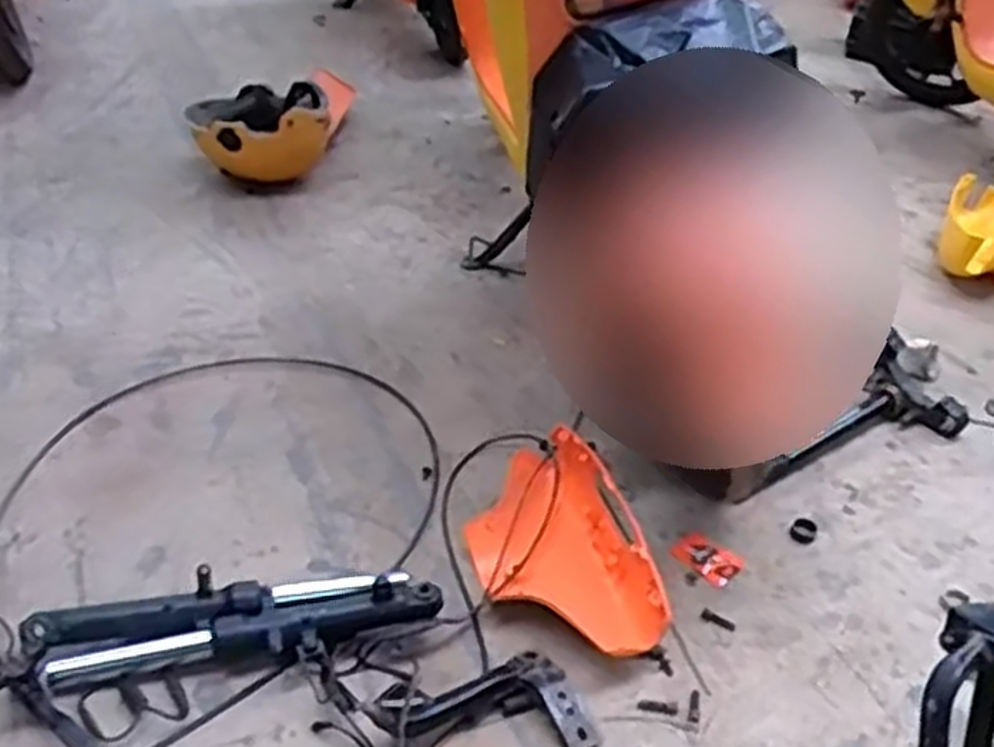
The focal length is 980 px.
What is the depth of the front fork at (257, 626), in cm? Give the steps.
Opposite edges: (26, 658), (437, 589)
Real span ≈ 39.0 cm
Apparent span = √((437 − 26)² + (658 − 589)²) = 417 px
Distance from the camera = focal length × real span ÷ apparent span = 980 × 39.0 ÷ 417 = 91.7 cm
